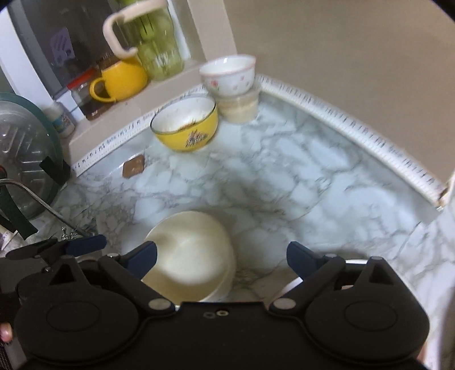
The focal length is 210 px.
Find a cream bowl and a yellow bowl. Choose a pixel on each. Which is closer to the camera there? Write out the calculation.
Cream bowl: at (226, 76), depth ~ 32.2 cm
Yellow bowl: at (192, 114), depth ~ 42.5 cm
Compare the depths: 32.2 < 42.5
Closer: cream bowl
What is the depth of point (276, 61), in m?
0.327
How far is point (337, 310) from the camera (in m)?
0.048
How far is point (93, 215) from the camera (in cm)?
37.1
